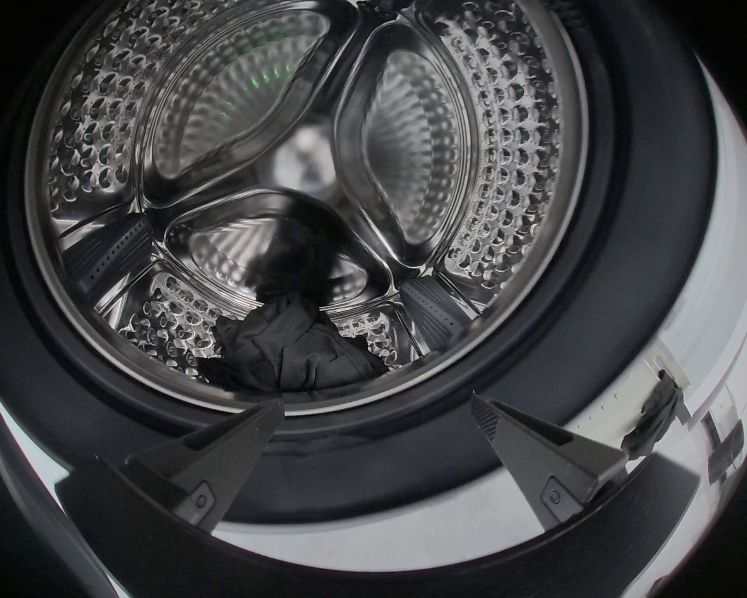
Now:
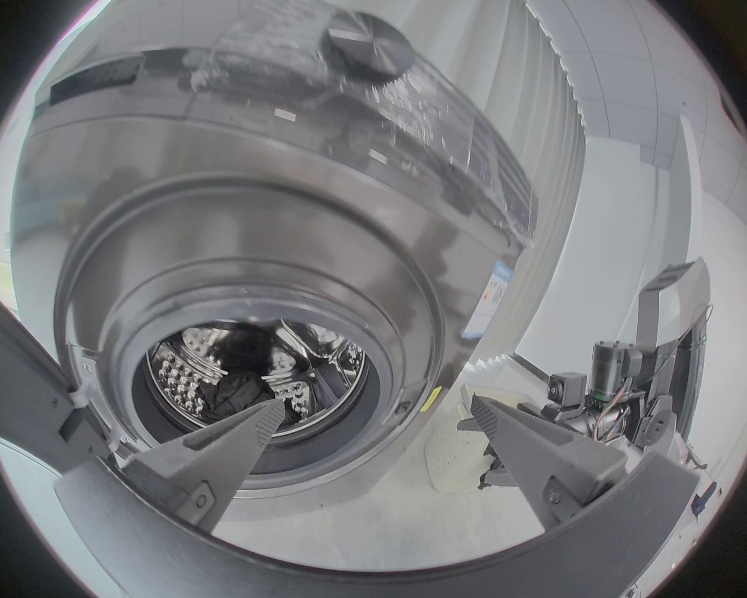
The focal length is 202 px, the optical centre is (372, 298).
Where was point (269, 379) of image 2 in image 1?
[328, 309]
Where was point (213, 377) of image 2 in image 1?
[238, 308]
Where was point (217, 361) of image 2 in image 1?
[246, 285]
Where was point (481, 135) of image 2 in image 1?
out of view
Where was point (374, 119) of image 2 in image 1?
out of view
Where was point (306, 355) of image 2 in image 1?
[386, 264]
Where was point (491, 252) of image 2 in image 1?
out of view
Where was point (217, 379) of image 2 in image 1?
[245, 311]
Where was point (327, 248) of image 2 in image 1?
out of view
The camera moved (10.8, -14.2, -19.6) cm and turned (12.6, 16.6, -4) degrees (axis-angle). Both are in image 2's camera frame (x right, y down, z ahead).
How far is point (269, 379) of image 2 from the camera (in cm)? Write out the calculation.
Same point in image 1: (328, 309)
Lens distortion: too large to triangulate
Depth by eye ≈ 50.0 cm
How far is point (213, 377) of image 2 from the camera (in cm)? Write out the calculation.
Same point in image 1: (238, 308)
Lens distortion: too large to triangulate
Depth by eye ≈ 40.0 cm
